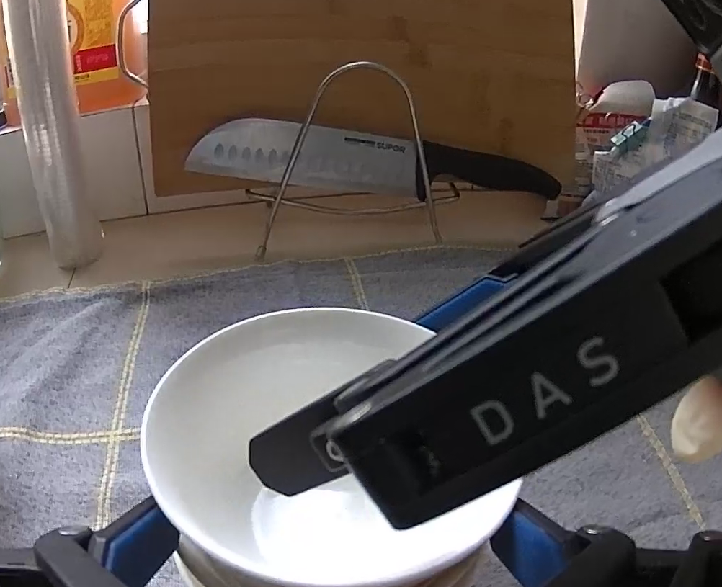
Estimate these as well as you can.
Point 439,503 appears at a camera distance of 0.070 m.
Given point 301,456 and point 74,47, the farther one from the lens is point 74,47.
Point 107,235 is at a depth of 0.452 m.
